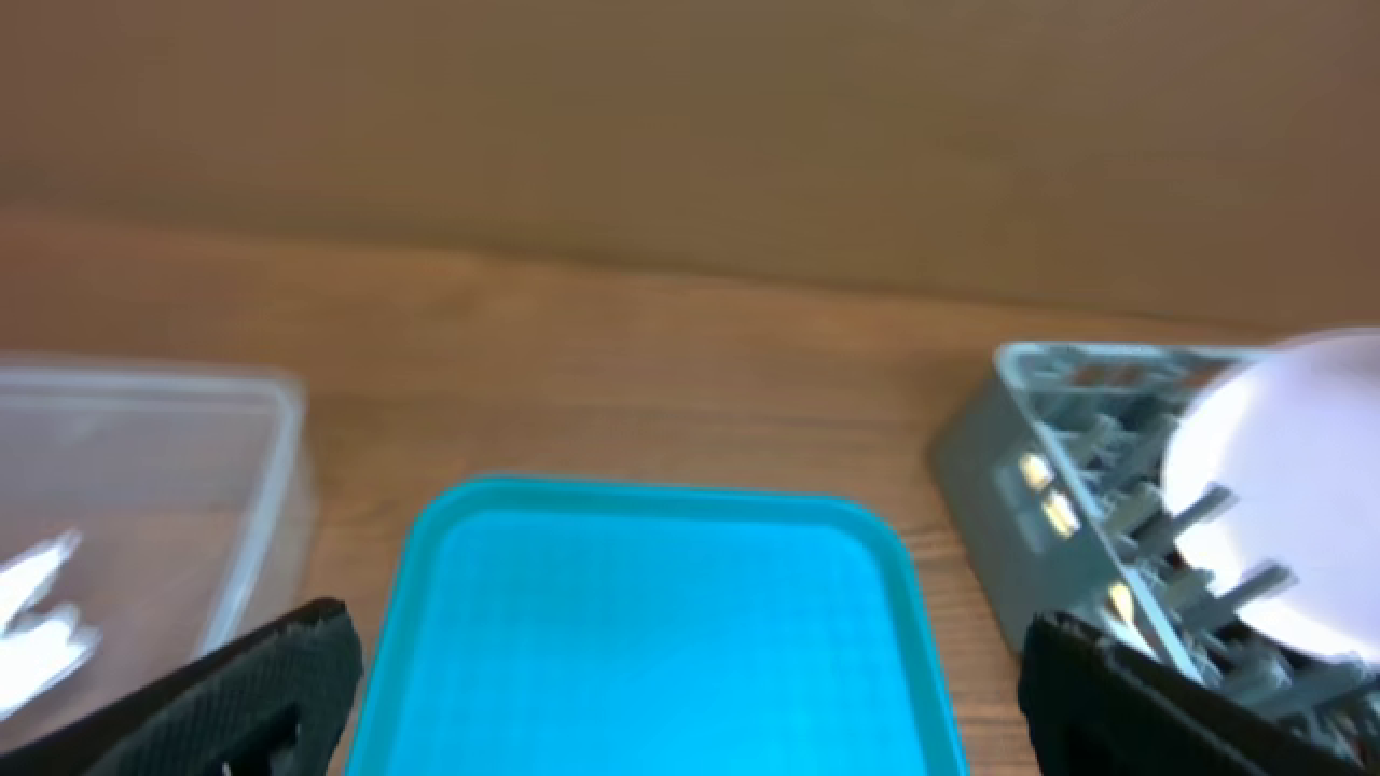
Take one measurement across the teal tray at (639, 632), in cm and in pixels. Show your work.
Physical size ≈ 30.2 cm
Edges: (387, 627), (928, 627)
Size in pixels = 928 - 387 = 541 px
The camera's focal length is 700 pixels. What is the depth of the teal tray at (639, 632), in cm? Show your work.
Distance from the camera = focal length × physical size / size in pixels = 700 × 30.2 / 541 = 39.1 cm
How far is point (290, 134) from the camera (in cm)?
52.0
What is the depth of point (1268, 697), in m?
0.381
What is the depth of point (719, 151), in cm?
54.7
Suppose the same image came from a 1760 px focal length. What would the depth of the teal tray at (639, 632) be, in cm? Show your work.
Distance from the camera = focal length × physical size / size in pixels = 1760 × 30.2 / 541 = 98.2 cm
